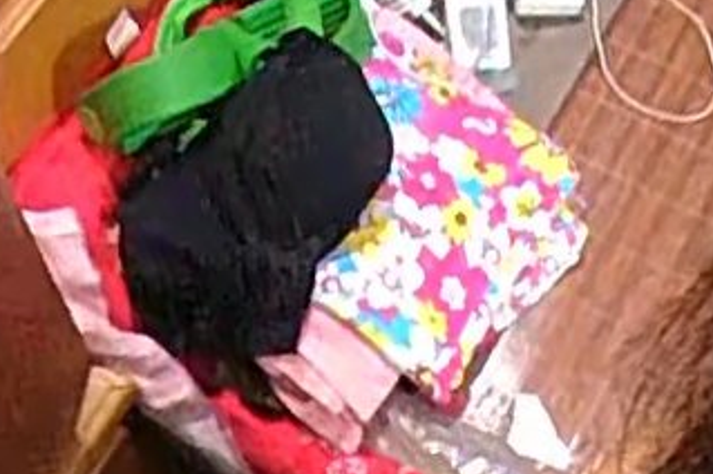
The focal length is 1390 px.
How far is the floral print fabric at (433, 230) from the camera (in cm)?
107.2
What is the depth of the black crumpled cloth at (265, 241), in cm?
104.3
